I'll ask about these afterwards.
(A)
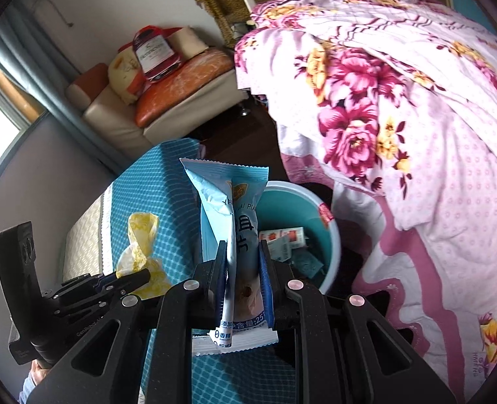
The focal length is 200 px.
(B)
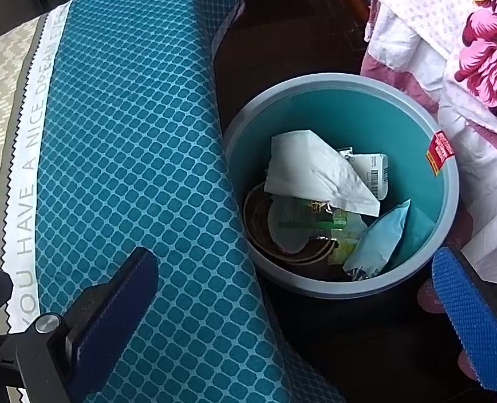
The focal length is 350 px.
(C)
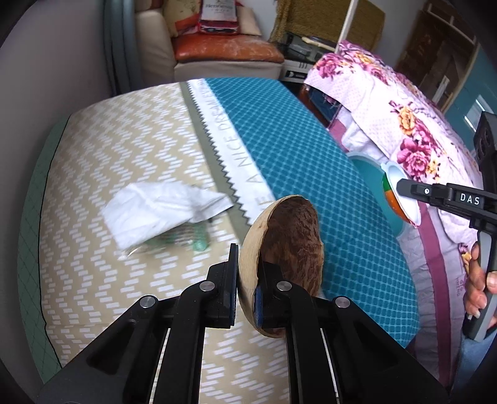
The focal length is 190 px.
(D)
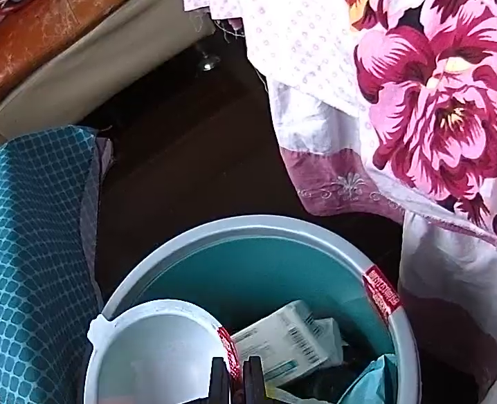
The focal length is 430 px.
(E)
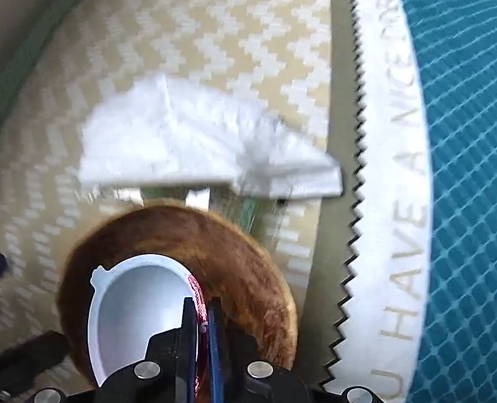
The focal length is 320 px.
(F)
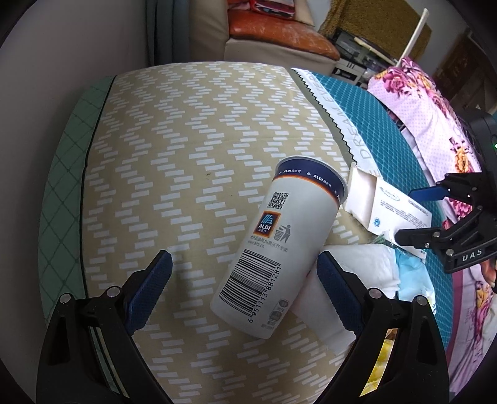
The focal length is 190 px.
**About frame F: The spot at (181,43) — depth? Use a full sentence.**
The camera's distance to the spot at (181,43) comes out to 58.2 cm.

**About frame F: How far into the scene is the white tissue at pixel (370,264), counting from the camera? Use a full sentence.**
The depth of the white tissue at pixel (370,264) is 12.0 cm.

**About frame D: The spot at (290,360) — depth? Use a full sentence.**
The range from the camera to the spot at (290,360) is 32.5 cm.

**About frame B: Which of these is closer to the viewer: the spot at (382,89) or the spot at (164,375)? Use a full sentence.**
Of the spot at (382,89) and the spot at (164,375), the lower depth value goes to the spot at (164,375).

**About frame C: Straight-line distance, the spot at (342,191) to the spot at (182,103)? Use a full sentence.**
The spot at (342,191) and the spot at (182,103) are 32.0 cm apart.

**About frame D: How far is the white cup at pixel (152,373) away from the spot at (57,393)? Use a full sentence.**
The vector from the white cup at pixel (152,373) to the spot at (57,393) has a length of 16.5 cm.

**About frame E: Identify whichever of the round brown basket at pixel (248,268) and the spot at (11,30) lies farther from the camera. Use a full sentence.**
Of the round brown basket at pixel (248,268) and the spot at (11,30), the one farther from the camera is the spot at (11,30).

